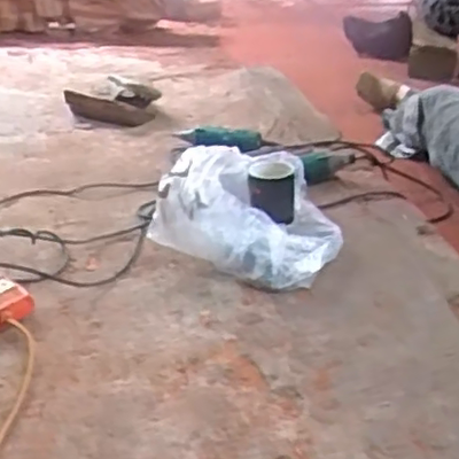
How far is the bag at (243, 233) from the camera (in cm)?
118.5
